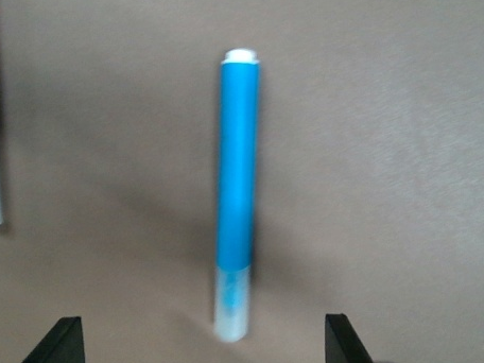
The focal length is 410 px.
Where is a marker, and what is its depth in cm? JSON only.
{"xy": [237, 191], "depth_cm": 18.1}
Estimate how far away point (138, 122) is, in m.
0.193
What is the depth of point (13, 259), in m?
0.209
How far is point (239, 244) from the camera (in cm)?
18.5
